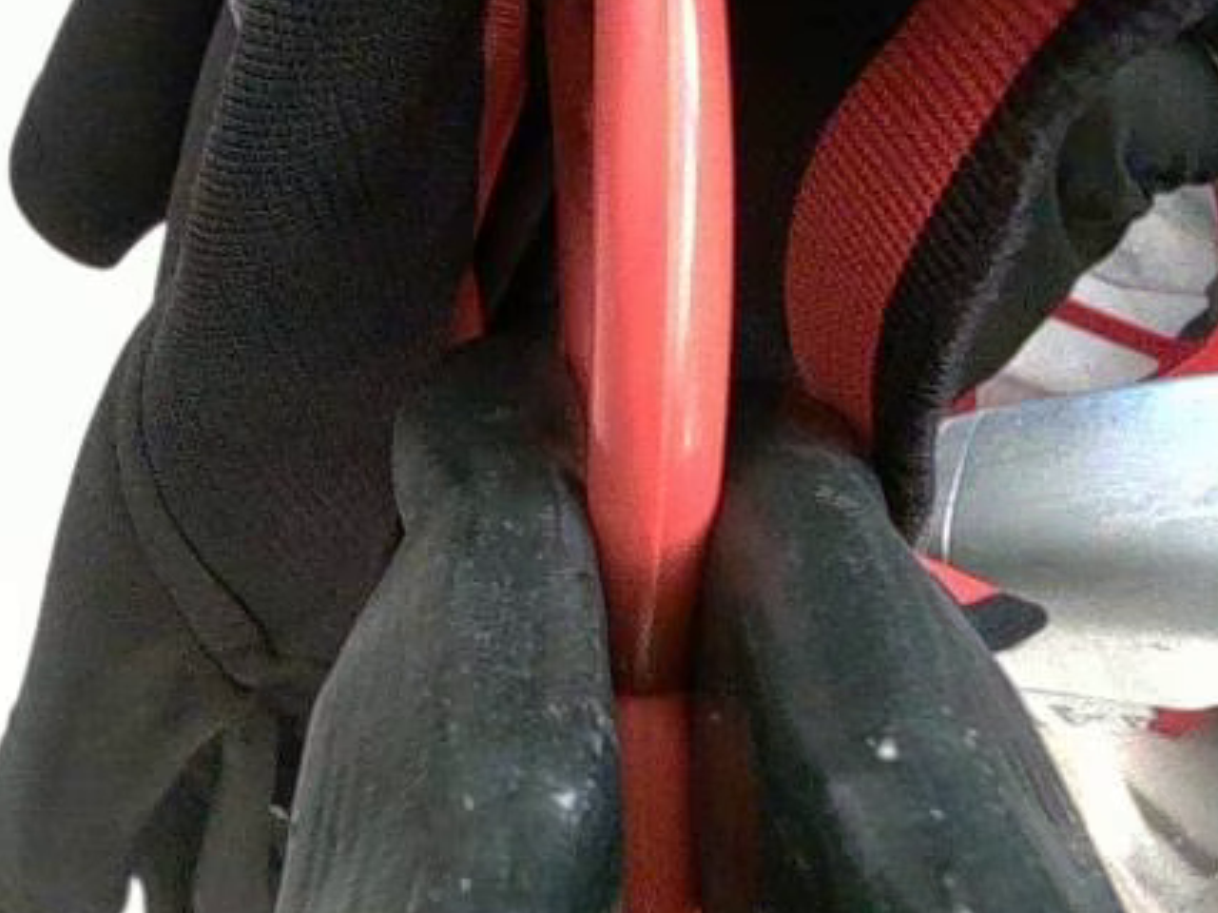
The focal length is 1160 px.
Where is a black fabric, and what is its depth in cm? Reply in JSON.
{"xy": [440, 746], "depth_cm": 5.5}
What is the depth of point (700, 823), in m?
0.070
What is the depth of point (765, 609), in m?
0.065
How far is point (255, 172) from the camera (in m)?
0.094
